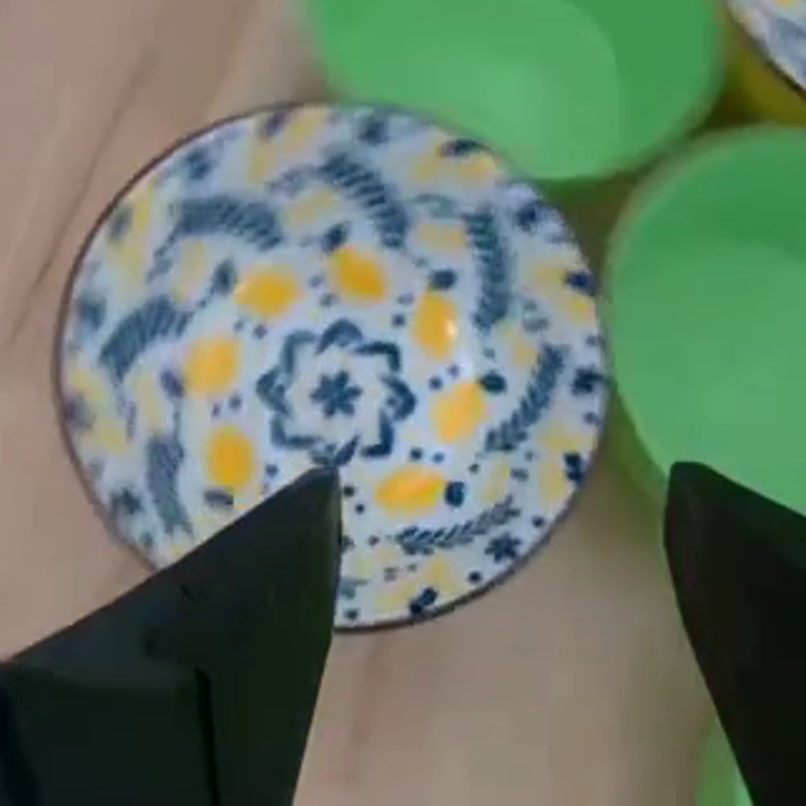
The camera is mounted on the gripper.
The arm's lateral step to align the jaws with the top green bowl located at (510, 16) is 2.0 centimeters to the right.
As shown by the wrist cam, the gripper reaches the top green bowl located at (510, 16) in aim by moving up.
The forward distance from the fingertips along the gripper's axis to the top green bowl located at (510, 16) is 20.3 centimeters.
